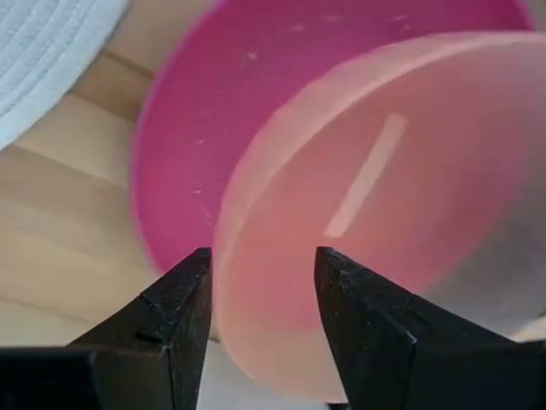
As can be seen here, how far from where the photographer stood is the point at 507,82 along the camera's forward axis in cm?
14.2

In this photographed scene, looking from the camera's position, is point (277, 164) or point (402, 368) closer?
point (402, 368)

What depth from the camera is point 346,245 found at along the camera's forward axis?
0.204 m

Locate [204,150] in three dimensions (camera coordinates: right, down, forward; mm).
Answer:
(-33, -26, 178)

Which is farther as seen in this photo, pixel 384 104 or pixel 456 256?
pixel 456 256

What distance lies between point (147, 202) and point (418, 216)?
0.463 ft

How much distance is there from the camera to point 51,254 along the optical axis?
0.618ft

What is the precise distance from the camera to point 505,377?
0.152ft

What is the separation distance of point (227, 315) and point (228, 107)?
0.301 ft

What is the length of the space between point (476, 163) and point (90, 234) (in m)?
0.194

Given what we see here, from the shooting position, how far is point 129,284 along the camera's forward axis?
211mm

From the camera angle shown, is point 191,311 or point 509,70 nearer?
point 191,311

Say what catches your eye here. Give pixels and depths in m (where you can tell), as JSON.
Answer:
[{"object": "peach bowl", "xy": [413, 205], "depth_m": 0.204}, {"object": "magenta plate", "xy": [250, 125]}]

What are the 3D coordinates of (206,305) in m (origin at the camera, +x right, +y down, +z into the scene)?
(-0.016, 0.023, 0.087)

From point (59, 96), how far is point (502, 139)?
0.624ft

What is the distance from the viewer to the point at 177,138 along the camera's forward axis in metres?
0.170

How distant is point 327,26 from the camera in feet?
0.544

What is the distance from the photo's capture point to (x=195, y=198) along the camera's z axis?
0.190 m
